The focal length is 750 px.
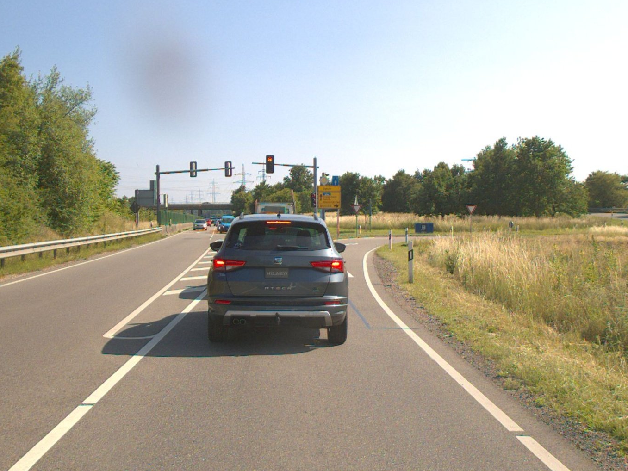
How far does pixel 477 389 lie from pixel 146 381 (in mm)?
3154

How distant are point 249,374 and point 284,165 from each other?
52.9 metres

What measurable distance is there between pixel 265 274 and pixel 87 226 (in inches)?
1320

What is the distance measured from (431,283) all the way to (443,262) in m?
6.83

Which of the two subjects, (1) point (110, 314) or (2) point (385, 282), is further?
(2) point (385, 282)

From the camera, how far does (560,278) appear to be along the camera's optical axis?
47.6 ft

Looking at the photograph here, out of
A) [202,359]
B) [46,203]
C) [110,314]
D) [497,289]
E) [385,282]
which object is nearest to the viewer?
[202,359]

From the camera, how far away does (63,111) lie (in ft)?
127

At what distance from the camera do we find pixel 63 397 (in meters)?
6.44

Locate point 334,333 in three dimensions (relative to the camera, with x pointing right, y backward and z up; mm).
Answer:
(252, -9355, -1164)

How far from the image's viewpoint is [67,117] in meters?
38.9

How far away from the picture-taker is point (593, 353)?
370 inches

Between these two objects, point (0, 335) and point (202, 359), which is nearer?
point (202, 359)

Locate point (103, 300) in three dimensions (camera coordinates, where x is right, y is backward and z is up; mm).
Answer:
(-4076, -14448, -1195)

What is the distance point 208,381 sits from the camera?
7.18 metres

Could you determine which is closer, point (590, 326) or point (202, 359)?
point (202, 359)

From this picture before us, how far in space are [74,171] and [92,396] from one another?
3556 centimetres

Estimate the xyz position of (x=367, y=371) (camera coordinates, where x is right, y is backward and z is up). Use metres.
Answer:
(0.56, -7.75, -1.34)

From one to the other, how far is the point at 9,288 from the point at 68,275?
3791mm

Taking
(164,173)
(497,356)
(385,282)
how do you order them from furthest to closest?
(164,173) > (385,282) > (497,356)

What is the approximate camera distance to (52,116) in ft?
120

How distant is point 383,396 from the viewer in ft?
22.0

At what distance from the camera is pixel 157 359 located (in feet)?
27.5
